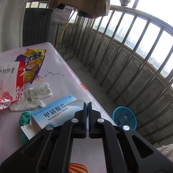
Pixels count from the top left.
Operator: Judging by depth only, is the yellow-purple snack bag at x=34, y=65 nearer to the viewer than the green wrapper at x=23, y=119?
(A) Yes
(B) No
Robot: B
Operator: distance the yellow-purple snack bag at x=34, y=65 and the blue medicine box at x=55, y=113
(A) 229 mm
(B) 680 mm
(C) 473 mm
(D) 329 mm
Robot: A
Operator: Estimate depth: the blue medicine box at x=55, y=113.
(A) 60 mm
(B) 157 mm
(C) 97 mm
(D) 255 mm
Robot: B
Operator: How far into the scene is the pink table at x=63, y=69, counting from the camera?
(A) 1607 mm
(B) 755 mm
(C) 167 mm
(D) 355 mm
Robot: D
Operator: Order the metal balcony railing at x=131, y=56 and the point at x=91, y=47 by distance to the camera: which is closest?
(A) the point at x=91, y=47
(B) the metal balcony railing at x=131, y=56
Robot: B
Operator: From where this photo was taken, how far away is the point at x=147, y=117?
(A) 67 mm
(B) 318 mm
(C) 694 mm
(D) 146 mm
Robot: C
